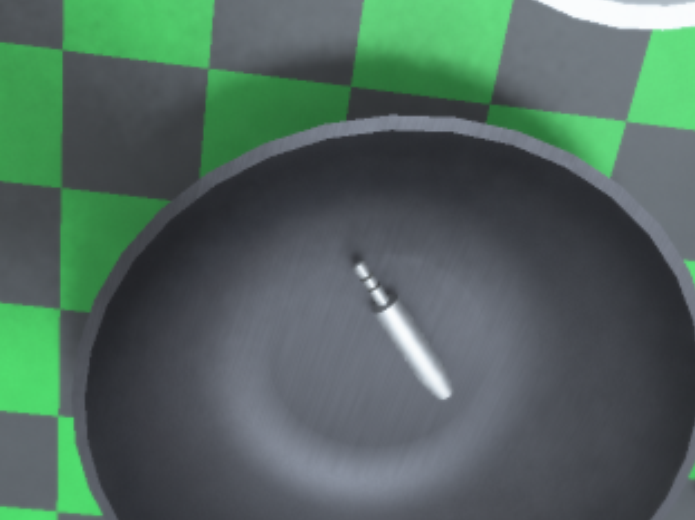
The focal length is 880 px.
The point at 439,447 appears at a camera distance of 254 mm.
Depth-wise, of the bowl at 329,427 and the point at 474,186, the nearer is the point at 474,186.
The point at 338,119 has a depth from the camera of 219 mm.
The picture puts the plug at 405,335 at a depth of 230 mm.
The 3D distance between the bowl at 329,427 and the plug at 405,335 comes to 39 mm.
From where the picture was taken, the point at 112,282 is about 190 mm away.
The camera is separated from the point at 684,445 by 217 mm.
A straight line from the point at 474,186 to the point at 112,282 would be 87 mm long.
